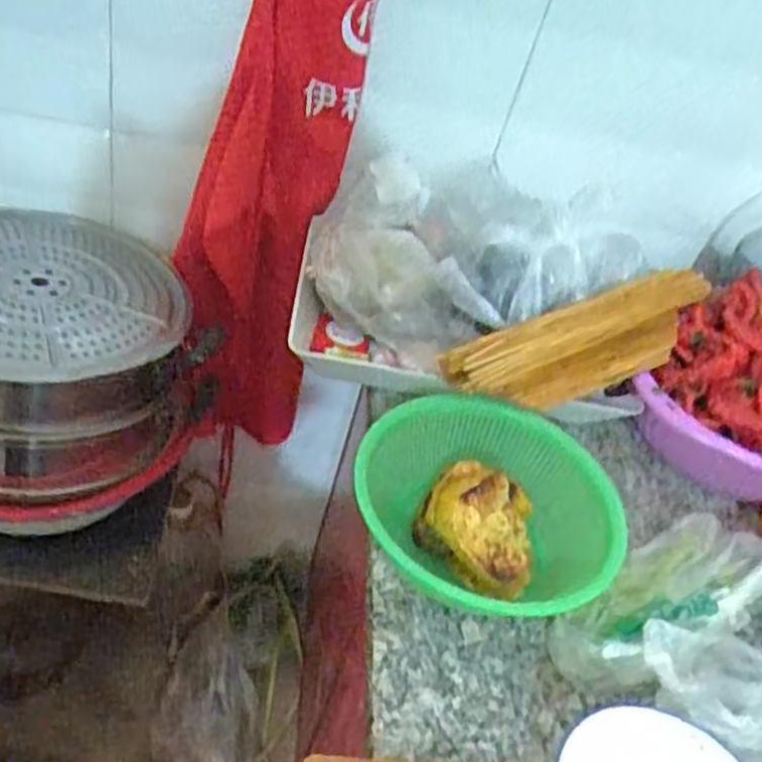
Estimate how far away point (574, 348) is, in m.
0.76
